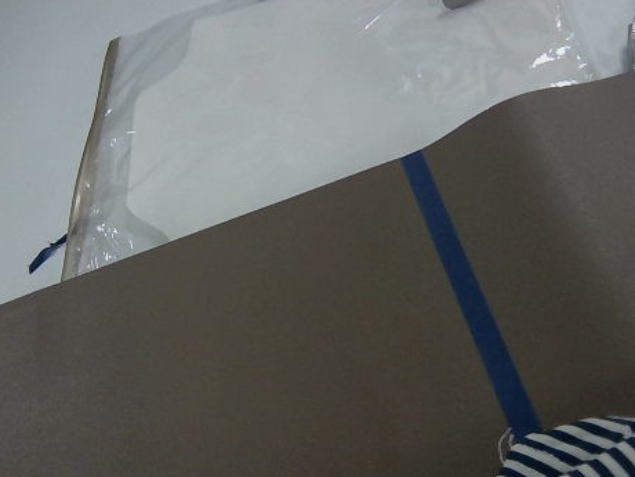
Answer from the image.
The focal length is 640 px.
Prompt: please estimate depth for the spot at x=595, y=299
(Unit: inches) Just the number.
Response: 9.4

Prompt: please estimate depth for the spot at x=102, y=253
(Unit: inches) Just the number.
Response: 17.5

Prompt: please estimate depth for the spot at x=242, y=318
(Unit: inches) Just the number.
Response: 11.0

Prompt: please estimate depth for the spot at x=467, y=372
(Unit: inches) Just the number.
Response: 9.5

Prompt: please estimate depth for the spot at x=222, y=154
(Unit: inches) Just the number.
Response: 18.4

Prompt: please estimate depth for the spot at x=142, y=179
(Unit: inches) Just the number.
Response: 18.8

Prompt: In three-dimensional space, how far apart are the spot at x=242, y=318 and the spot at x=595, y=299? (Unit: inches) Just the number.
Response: 5.6

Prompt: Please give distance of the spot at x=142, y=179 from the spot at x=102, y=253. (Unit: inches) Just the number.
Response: 2.6

